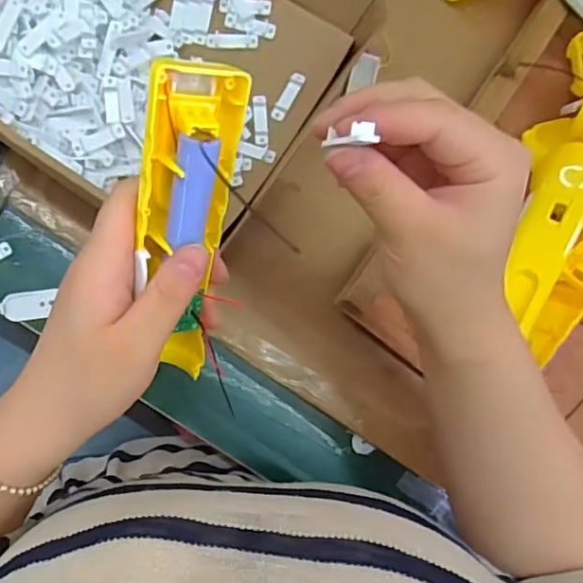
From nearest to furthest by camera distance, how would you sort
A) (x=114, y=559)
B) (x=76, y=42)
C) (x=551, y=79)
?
(x=114, y=559) < (x=76, y=42) < (x=551, y=79)

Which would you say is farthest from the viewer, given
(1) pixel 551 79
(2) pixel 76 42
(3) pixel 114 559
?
(1) pixel 551 79

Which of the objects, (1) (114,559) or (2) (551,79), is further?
(2) (551,79)

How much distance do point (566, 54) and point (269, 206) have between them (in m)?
0.254

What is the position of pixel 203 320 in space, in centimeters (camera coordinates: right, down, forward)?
(-5.0, 1.8, 30.7)

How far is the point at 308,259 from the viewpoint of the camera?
448 mm

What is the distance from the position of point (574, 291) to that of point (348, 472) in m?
0.212

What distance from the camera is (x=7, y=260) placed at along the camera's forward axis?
39.8 cm

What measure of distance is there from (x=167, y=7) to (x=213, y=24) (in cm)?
3.4

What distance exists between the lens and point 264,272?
446 mm

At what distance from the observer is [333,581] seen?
0.721 feet

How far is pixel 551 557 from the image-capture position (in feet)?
1.082

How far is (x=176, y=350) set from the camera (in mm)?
323

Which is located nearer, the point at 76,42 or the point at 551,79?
the point at 76,42

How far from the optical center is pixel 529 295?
414 millimetres

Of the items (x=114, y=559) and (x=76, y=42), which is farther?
(x=76, y=42)

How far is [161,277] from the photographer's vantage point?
25.7cm

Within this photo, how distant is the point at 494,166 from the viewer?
265mm

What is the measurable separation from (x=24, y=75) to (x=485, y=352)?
0.330m

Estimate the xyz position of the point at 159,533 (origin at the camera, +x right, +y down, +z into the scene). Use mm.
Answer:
(-59, 108, 229)

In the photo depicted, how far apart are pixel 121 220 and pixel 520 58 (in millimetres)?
357

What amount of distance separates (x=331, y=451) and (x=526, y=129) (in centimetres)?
28.9

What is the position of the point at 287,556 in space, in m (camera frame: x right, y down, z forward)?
(-0.002, 0.116, 0.231)
